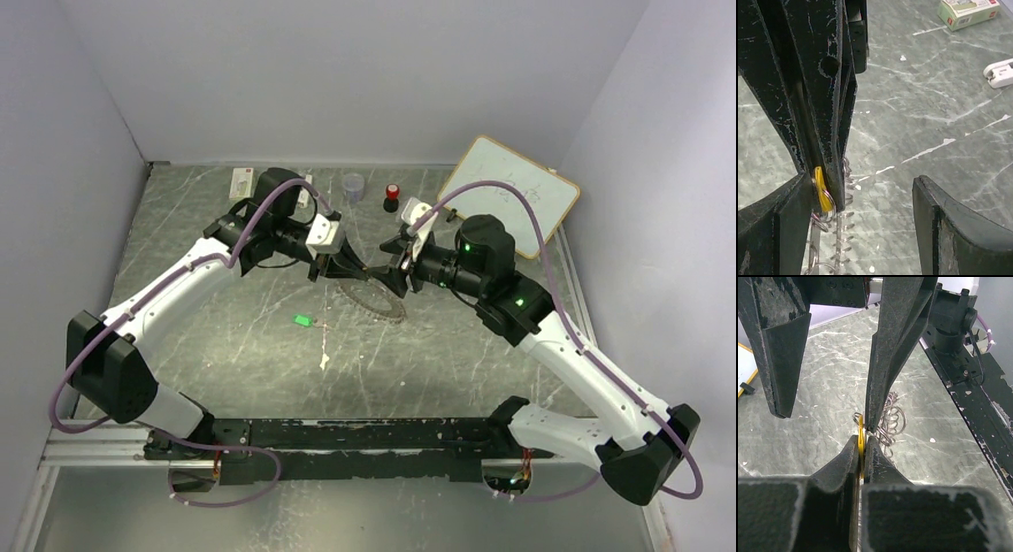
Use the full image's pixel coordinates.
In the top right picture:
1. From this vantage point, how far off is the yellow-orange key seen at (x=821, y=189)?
16 centimeters
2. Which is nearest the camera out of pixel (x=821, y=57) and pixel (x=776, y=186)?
Pixel (x=821, y=57)
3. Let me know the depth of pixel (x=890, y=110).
54 centimeters
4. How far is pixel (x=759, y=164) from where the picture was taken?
47 centimeters
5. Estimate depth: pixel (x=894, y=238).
44 centimeters
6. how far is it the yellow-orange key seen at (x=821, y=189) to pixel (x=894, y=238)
31 centimeters
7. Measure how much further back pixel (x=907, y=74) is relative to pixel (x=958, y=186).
9 centimeters
